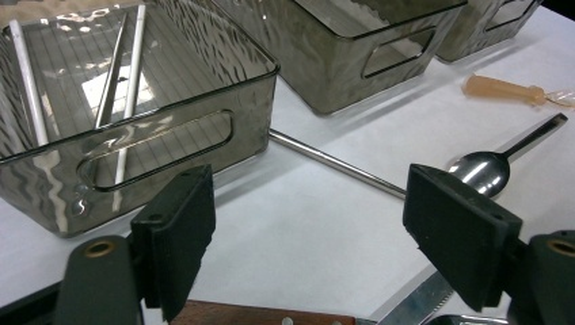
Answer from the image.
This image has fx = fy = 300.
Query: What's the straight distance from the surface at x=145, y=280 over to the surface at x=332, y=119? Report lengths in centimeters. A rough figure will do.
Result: 22
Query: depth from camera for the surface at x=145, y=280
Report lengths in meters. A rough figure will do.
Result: 0.07
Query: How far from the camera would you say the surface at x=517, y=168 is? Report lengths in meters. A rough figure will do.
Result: 0.25
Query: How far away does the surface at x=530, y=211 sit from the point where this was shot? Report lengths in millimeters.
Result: 224
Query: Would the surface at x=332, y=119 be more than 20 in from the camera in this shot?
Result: No.
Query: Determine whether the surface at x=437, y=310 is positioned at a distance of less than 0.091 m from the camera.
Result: No.
